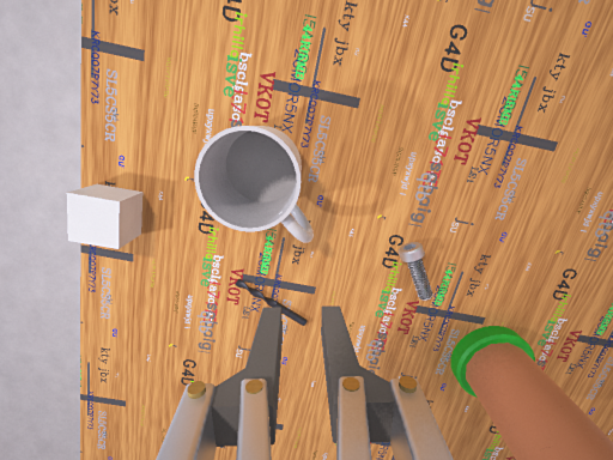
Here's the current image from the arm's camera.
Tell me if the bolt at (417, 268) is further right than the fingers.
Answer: Yes.
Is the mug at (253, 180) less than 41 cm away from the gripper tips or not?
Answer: Yes.
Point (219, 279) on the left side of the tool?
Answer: Yes.
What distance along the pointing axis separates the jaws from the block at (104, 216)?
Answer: 17.7 cm.
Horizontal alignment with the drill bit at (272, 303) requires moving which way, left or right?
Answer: Left.
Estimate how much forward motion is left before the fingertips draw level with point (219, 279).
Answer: 21.9 cm.
